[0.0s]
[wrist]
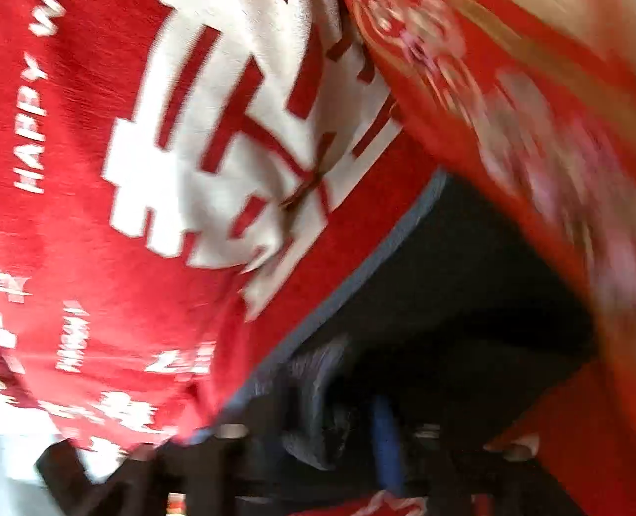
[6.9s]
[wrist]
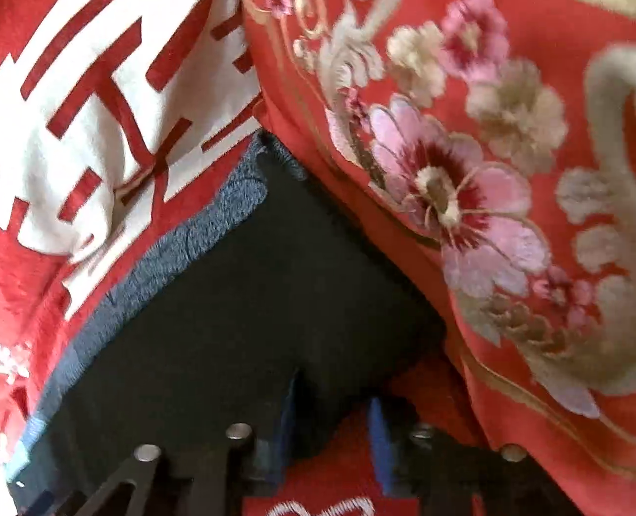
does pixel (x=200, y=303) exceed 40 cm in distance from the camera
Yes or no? No
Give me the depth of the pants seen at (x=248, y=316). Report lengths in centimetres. 14.4 cm
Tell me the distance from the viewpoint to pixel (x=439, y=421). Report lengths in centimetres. 10.3 cm
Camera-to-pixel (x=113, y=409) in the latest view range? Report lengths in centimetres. 15.8 cm
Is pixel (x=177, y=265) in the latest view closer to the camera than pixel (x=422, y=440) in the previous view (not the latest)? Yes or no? No
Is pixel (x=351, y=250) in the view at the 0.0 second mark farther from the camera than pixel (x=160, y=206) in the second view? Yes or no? Yes
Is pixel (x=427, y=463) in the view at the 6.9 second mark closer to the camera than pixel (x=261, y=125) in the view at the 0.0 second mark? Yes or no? Yes
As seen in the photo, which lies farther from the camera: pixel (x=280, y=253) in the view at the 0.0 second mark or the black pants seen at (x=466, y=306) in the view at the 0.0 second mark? Pixel (x=280, y=253) in the view at the 0.0 second mark
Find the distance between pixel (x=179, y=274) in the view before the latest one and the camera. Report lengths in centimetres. 32.7 cm
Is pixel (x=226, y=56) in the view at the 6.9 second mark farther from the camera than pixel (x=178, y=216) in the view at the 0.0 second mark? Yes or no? No
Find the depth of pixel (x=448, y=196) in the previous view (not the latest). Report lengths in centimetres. 18.0 cm
